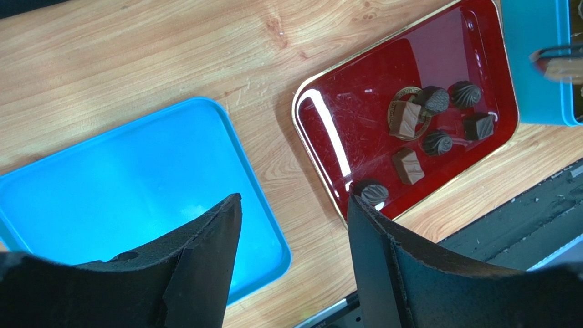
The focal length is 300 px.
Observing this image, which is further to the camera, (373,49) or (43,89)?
(373,49)

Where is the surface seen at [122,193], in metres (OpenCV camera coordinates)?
(-0.141, 0.022, 0.240)

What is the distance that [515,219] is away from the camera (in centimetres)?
39.0

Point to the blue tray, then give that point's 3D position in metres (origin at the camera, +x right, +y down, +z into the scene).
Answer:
(102, 198), at (-0.155, 0.025, 0.236)

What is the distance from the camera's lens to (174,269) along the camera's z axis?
0.217ft

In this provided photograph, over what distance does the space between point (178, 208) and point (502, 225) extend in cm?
39.7

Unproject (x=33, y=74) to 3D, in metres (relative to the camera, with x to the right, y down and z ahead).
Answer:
(-0.186, -0.066, 0.208)

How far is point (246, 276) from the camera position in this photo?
0.944 ft

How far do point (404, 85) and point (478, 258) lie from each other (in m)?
0.253

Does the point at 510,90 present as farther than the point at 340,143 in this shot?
Yes

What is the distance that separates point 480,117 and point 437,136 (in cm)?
6.0

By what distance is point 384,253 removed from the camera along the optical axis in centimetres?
8.7

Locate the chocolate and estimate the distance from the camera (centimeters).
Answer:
(408, 166), 30.2 centimeters

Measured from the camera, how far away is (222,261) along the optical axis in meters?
0.109

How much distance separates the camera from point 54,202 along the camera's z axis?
0.742 ft

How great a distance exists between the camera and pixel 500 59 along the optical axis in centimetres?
31.1

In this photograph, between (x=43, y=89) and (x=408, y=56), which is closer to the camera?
(x=43, y=89)

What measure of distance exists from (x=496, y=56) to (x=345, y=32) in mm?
173

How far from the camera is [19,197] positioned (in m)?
0.219
